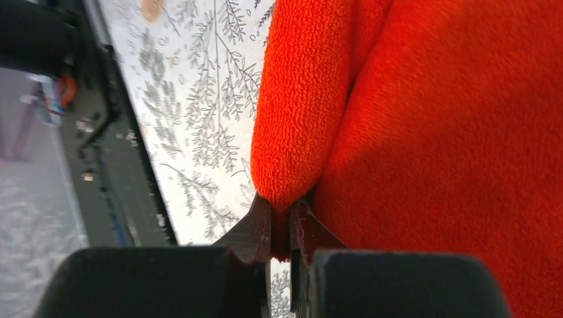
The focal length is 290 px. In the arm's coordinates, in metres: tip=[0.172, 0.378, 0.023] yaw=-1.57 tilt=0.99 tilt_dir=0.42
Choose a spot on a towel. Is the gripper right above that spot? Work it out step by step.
Towel: at (409, 127)
Spot straight below the gripper: (300, 192)
Gap right in the image ≈ 0.061 m
Gap up in the image ≈ 0.033 m
Image right, in the arm's axes = (cos(yaw), sin(yaw)) = (cos(-1.57), sin(-1.57)) = (0.001, -1.000)
Image up, in the arm's axes = (-sin(yaw), cos(yaw)) = (1.000, 0.001)
Move = gap right · image right + gap up · image up = 0.061 · (0.001, -1.000) + 0.033 · (1.000, 0.001) = (0.033, -0.061) m
Target = tip + move = (0.172, 0.378) + (0.033, -0.061) = (0.205, 0.317) m
Length of the move = √(0.033² + (-0.061)²) = 0.069 m
Lined up (within 0.02 m)? 0.069 ≥ 0.02, so no
